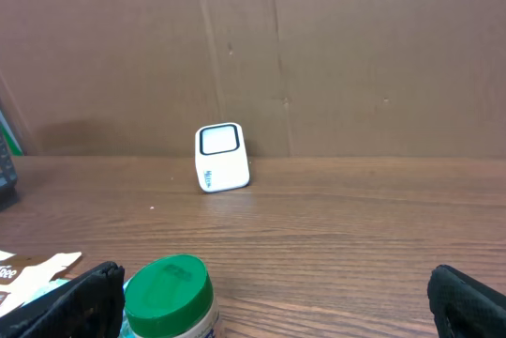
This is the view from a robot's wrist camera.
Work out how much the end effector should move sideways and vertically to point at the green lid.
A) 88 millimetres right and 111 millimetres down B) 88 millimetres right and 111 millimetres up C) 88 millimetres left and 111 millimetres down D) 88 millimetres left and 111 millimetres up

C) 88 millimetres left and 111 millimetres down

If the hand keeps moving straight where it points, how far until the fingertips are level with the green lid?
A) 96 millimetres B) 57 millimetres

A) 96 millimetres

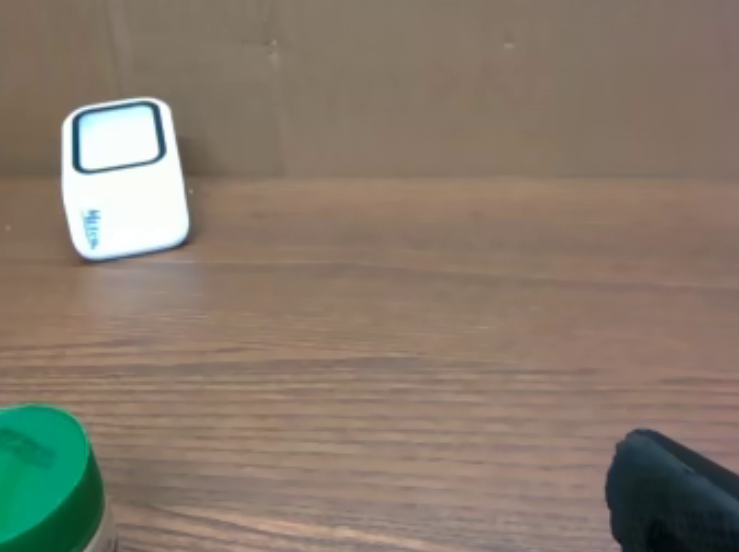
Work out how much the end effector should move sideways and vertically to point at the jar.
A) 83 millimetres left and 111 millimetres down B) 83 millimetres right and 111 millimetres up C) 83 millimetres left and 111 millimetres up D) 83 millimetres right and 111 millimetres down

A) 83 millimetres left and 111 millimetres down

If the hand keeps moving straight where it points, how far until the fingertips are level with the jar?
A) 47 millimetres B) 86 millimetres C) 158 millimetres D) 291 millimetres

B) 86 millimetres

